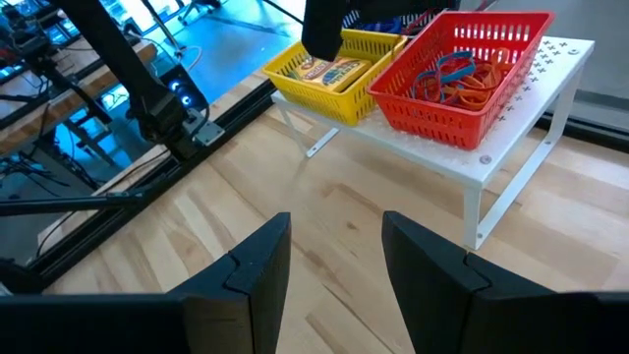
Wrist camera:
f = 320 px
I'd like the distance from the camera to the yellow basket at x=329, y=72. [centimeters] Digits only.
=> 38.8
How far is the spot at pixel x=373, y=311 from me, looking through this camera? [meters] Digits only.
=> 0.362
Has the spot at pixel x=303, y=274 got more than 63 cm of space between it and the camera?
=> Nope.
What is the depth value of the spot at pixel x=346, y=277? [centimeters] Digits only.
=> 39.9
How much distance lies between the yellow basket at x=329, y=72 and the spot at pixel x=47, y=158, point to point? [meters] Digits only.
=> 1.515
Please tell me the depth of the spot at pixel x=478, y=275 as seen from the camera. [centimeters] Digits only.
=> 6.5
